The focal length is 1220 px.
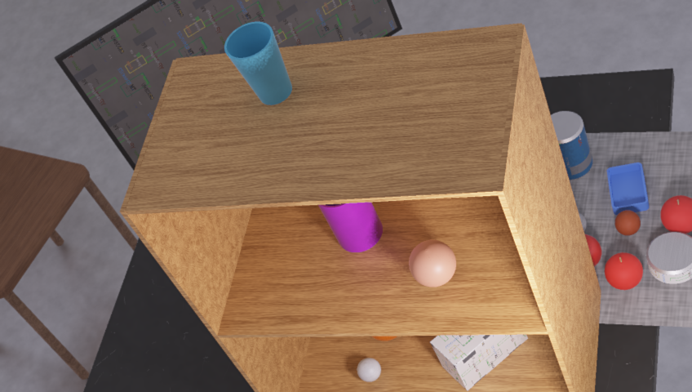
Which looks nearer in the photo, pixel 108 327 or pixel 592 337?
pixel 592 337

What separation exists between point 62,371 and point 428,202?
6.478 feet

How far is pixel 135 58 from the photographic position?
83.57 inches

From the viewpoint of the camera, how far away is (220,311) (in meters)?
1.824

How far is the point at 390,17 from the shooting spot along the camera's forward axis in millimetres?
2332

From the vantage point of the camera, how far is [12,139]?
13.854 ft

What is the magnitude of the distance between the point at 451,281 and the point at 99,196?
1.835 metres

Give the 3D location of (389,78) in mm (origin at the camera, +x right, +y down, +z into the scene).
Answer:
(56, -151, 1578)

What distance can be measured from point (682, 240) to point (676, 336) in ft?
3.393

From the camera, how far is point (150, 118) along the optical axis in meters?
2.217

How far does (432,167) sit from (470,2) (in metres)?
2.538

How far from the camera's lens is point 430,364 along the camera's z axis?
2.029 m

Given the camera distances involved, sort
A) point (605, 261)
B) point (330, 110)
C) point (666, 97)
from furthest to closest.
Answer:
point (666, 97) > point (605, 261) > point (330, 110)

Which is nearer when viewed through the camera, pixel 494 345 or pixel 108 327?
pixel 494 345

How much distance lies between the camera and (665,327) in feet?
9.777

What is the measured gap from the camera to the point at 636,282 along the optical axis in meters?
1.977

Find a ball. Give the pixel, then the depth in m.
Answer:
(432, 263), 1.690 m

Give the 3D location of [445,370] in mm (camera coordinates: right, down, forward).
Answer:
(163, 287, 2013)
